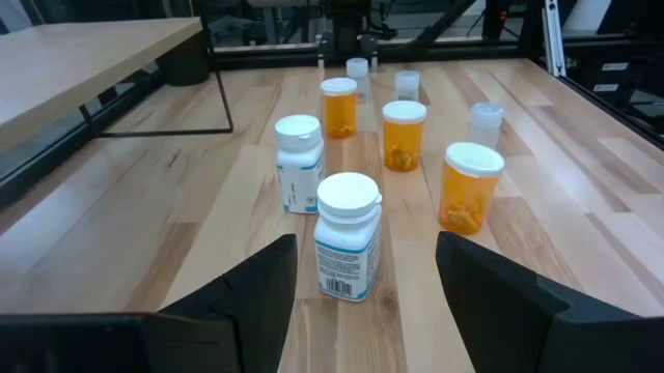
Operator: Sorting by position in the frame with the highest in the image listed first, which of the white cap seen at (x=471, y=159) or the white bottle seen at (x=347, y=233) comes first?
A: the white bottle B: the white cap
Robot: B
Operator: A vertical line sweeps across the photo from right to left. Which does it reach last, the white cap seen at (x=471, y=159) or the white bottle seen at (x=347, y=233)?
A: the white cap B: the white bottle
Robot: B
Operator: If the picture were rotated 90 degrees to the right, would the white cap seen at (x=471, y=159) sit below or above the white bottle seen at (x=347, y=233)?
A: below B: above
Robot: A
